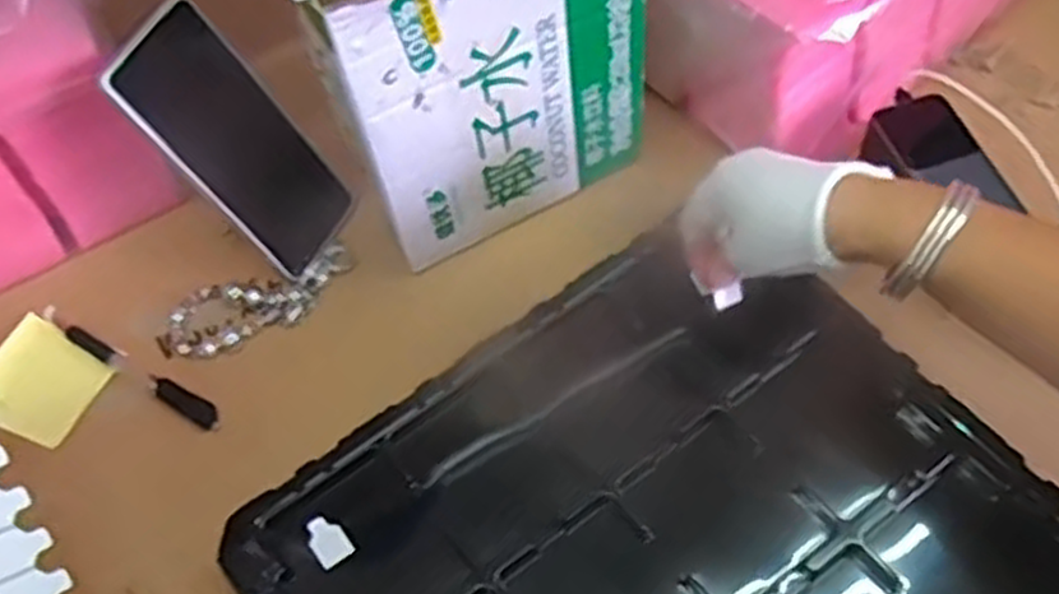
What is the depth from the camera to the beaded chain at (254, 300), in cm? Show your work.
Opposite edges: (157, 338), (350, 268)
Real size across the line of sight ≈ 13.2 cm
Size in pixels = sqrt((350 - 157)^2 + (338 - 268)^2) = 205 px
Focal length ≈ 950 px
Depth = focal length * real size / size in pixels = 950 * 13.2 / 205 = 61.2 cm
